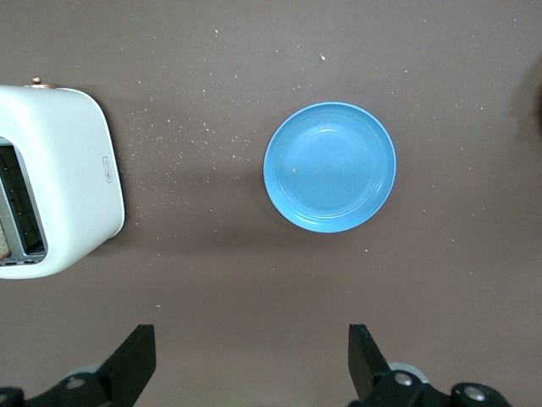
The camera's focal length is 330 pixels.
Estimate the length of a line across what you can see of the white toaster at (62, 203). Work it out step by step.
True span: about 23.3 cm
Edge pixels: (62, 88), (62, 270)
Span in the image = 270 - 88 = 182 px
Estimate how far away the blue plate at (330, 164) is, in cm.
49.5
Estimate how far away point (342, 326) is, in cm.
60.0
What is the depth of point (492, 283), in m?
0.57
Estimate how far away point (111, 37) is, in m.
0.46
